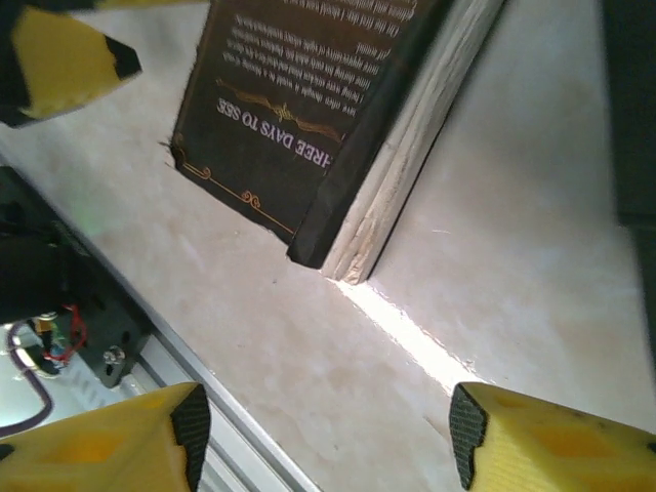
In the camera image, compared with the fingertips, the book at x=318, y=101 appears higher.
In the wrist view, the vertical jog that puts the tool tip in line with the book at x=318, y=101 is 5.3 cm up.
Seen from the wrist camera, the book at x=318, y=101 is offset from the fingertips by 0.5 cm to the left.
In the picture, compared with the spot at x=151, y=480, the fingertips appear higher.
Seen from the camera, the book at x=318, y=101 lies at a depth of 18.5 cm.
